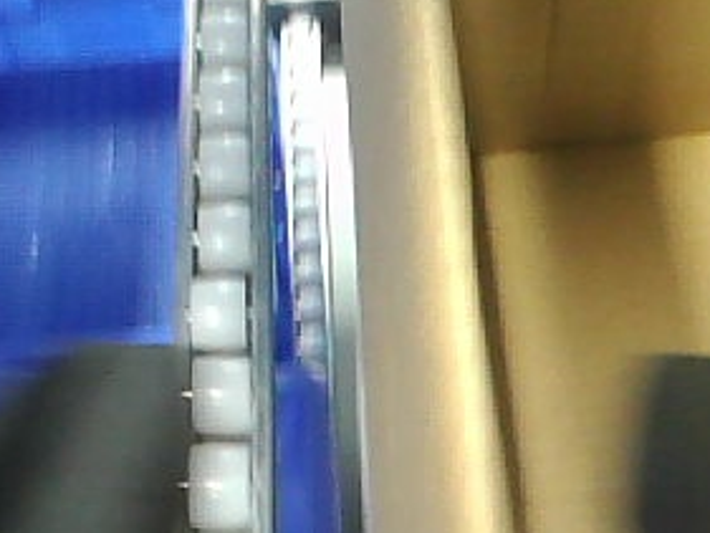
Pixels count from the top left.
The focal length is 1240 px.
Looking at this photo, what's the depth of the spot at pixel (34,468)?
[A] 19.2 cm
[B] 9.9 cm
[B]
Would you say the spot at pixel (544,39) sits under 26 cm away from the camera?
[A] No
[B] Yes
[A]
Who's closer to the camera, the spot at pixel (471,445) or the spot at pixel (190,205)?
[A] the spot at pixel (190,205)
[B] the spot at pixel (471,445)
[B]
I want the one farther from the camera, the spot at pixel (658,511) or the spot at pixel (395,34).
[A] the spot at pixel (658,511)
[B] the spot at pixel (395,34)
[B]
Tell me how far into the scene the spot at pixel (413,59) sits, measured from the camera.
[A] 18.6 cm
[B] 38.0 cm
[A]
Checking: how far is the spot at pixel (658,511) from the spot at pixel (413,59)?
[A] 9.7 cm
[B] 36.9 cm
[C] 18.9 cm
[A]
